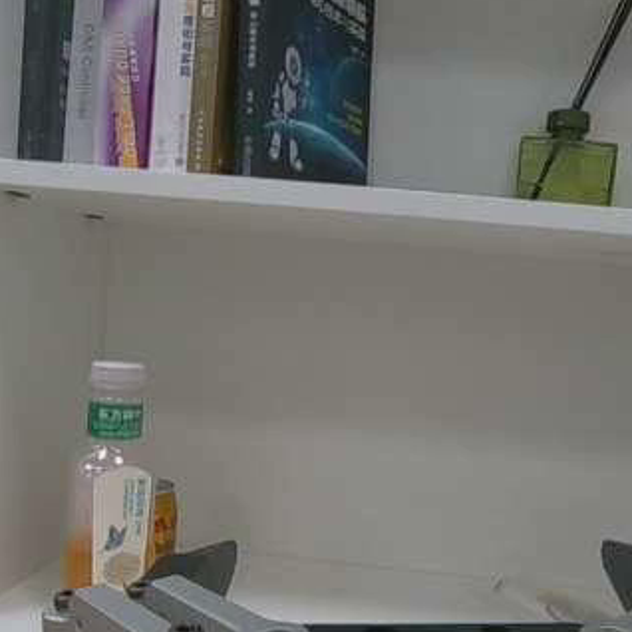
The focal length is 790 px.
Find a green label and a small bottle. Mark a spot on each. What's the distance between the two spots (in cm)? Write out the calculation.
Green label: at (106, 420), depth ≈ 57.5 cm
Small bottle: at (565, 165), depth ≈ 71.4 cm
Offset in the image plane ≈ 43.3 cm
Depth offset = 71.4 − 57.5 = 13.9 cm
Straight-line distance = √(offset in the image plane² + depth offset²) = √(43.3² + 13.9²) = 45.5 cm
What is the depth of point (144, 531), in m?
0.590
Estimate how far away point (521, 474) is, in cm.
77.5
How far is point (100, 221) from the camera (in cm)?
75.3
